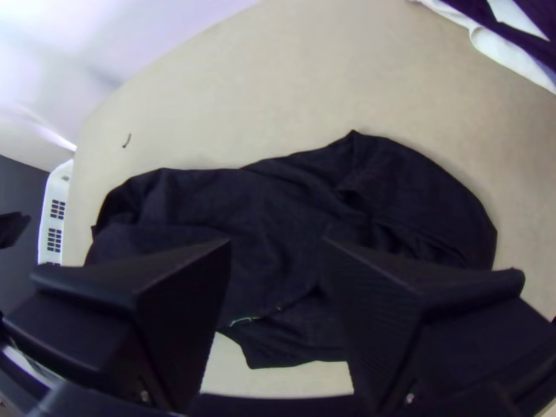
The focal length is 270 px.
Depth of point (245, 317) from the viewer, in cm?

24.2 centimetres, roughly.

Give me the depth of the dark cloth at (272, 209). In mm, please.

Maybe 248 millimetres.

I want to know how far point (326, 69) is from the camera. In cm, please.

Point (326, 69) sits about 26.0 centimetres away.

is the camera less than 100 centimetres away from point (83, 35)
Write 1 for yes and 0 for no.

1

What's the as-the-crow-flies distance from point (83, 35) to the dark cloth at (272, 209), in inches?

It comes to 26.2 inches.

